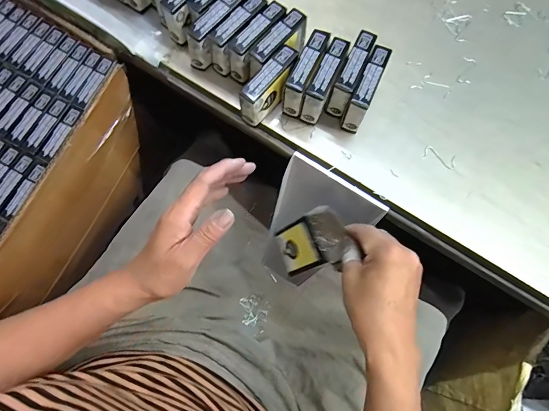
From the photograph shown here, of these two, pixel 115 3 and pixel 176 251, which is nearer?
pixel 176 251

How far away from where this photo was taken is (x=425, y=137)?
395mm

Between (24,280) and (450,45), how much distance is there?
58.2cm

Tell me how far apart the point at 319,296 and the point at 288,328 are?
67 mm

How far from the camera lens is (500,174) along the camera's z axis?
38.4cm

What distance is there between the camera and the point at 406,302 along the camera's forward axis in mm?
293

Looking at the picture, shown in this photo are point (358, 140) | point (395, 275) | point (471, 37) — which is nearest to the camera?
point (395, 275)

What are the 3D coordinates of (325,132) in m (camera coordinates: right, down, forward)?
(0.056, -0.081, 0.391)

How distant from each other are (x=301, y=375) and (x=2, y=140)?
45.6 cm

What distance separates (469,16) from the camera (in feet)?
1.43

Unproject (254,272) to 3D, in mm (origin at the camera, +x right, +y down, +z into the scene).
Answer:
(-30, 104, 546)

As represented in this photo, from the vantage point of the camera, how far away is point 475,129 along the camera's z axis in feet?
1.30

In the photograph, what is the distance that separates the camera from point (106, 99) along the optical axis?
42.2cm

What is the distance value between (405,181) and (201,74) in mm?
260

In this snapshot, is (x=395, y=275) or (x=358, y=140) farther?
(x=358, y=140)

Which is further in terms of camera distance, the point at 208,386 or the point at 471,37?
the point at 471,37

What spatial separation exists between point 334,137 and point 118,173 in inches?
13.05

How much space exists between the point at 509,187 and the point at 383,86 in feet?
0.57

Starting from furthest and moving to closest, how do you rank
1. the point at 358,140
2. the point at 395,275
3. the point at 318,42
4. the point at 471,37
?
1. the point at 471,37
2. the point at 358,140
3. the point at 318,42
4. the point at 395,275

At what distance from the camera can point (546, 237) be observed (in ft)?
1.22

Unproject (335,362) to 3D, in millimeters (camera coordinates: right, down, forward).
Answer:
(78, 202, 454)

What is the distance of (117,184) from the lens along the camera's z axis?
54.1cm

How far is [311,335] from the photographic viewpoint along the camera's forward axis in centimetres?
50.6
